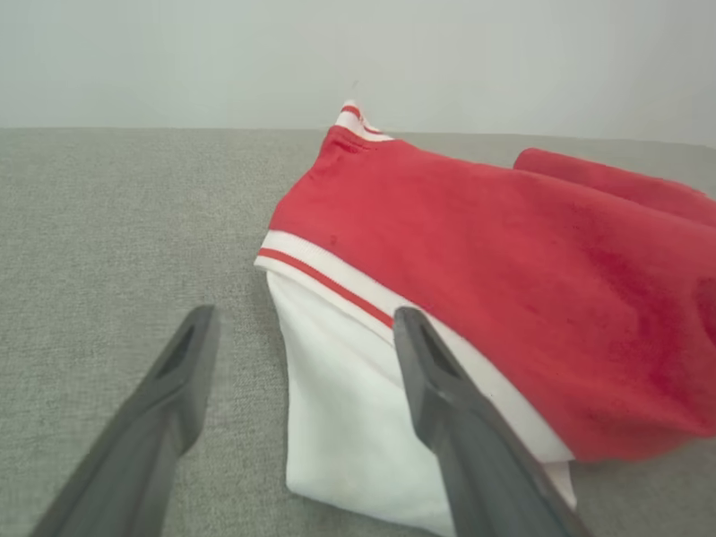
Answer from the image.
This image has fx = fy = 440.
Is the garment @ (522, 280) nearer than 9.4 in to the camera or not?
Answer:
yes
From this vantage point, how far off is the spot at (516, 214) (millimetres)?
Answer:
176 mm
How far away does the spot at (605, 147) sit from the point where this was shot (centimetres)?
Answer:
49.0 cm
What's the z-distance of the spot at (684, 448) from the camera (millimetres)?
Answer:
185 mm
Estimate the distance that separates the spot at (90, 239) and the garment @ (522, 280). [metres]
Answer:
0.199 m
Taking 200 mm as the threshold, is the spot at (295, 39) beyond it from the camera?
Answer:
yes
